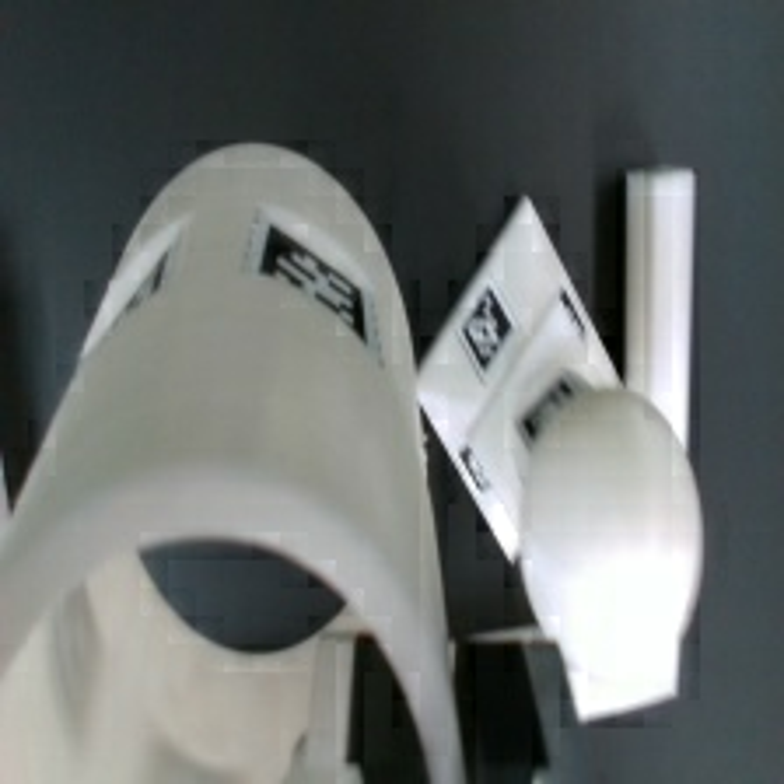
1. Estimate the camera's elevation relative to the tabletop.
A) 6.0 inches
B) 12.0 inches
B
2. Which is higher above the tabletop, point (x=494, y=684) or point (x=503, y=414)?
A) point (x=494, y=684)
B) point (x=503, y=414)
A
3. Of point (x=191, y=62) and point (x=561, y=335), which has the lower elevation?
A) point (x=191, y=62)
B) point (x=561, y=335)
A
